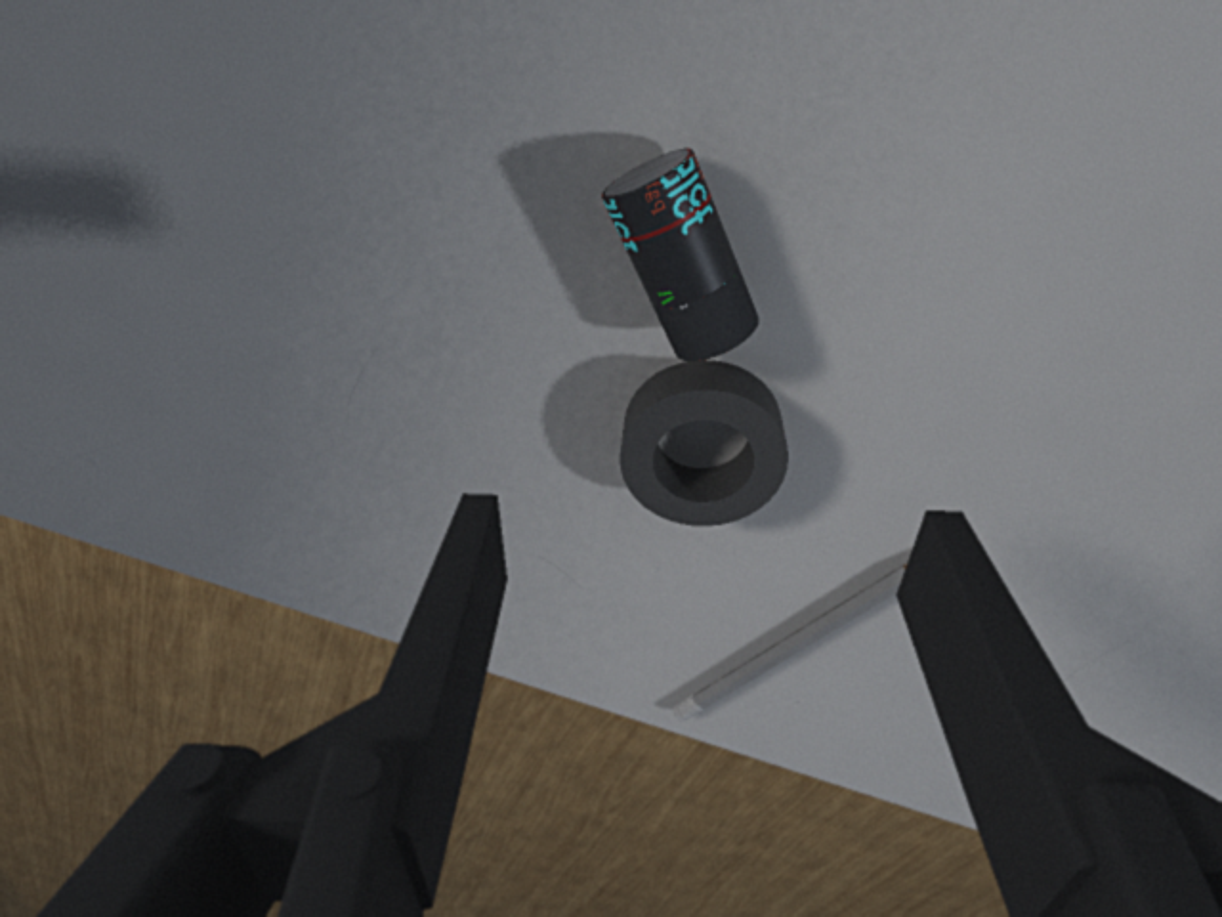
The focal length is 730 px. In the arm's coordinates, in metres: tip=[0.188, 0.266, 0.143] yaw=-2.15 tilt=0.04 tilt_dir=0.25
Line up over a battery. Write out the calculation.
Battery: at (682, 255)
Spot straight below the gripper: (695, 283)
Error right in the picture: about -0.004 m
Error up in the picture: about 0.007 m
Picture right, in the arm's axes = (cos(yaw), sin(yaw)) = (cos(-2.15), sin(-2.15)) = (-0.547, -0.837)
Picture up, in the arm's axes = (-sin(yaw), cos(yaw)) = (0.837, -0.547)
Move = error right * picture right + error up * picture up = -0.004 * (-0.547, -0.837) + 0.007 * (0.837, -0.547) = (0.008, 0.000) m
Target = tip + move = (0.188, 0.266) + (0.008, 0.000) = (0.196, 0.266) m
Distance to move = sqrt(0.008^2 + 0.000^2) = 0.008 m
Lined up before moving (within 0.02 m)? 0.008 < 0.02, so yes
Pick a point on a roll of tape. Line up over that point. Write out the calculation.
Roll of tape: at (715, 484)
Spot straight below the gripper: (695, 283)
Error right in the picture: about 0.011 m
Error up in the picture: about -0.077 m
Picture right, in the arm's axes = (cos(yaw), sin(yaw)) = (cos(-2.15), sin(-2.15)) = (-0.547, -0.837)
Picture up, in the arm's axes = (-sin(yaw), cos(yaw)) = (0.837, -0.547)
Move = error right * picture right + error up * picture up = 0.011 * (-0.547, -0.837) + (-0.077) * (0.837, -0.547) = (-0.070, 0.033) m
Target = tip + move = (0.188, 0.266) + (-0.070, 0.033) = (0.118, 0.299) m
Distance to move = sqrt((-0.070)^2 + 0.033^2) = 0.077 m
Lined up before moving (within 0.02 m)? 0.077 >= 0.02, so no
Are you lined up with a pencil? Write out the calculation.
Pencil: at (793, 644)
Spot straight below the gripper: (695, 283)
Error right in the picture: about 0.050 m
Error up in the picture: about -0.159 m
Picture right, in the arm's axes = (cos(yaw), sin(yaw)) = (cos(-2.15), sin(-2.15)) = (-0.547, -0.837)
Picture up, in the arm's axes = (-sin(yaw), cos(yaw)) = (0.837, -0.547)
Move = error right * picture right + error up * picture up = 0.050 * (-0.547, -0.837) + (-0.159) * (0.837, -0.547) = (-0.160, 0.045) m
Target = tip + move = (0.188, 0.266) + (-0.160, 0.045) = (0.028, 0.311) m
Distance to move = sqrt((-0.160)^2 + 0.045^2) = 0.166 m
Lined up (within 0.02 m)? 0.166 >= 0.02, so no
